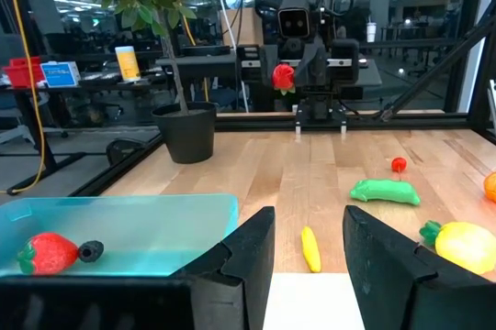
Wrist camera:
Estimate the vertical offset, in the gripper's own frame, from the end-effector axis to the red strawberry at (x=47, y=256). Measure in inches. 5.0 in down.
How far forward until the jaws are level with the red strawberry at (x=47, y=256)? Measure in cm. 14.6 cm.
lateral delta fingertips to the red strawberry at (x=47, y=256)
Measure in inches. 9.6 in left.
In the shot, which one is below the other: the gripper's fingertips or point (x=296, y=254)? Point (x=296, y=254).
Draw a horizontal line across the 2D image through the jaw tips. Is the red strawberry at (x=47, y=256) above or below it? Below.
